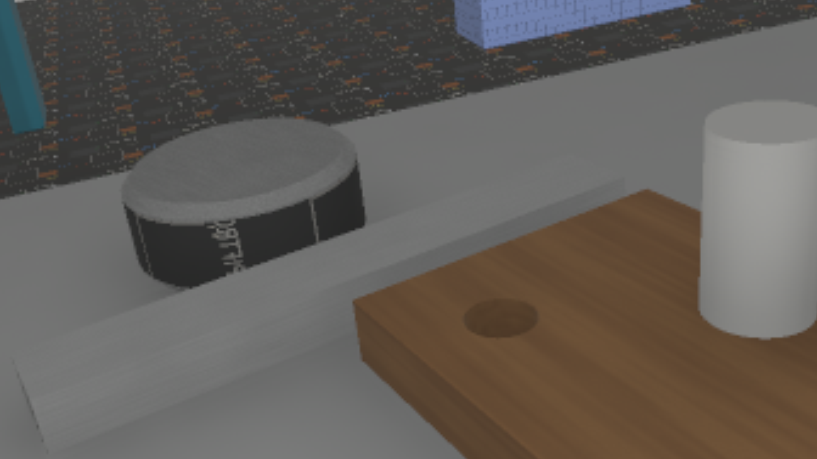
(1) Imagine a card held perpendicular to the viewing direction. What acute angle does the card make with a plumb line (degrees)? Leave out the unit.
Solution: 26
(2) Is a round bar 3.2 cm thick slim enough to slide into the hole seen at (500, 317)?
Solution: no
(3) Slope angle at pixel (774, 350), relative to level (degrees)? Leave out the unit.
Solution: 1
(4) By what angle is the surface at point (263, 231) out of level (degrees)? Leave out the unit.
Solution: 90
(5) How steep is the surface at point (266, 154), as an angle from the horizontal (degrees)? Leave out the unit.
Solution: 0
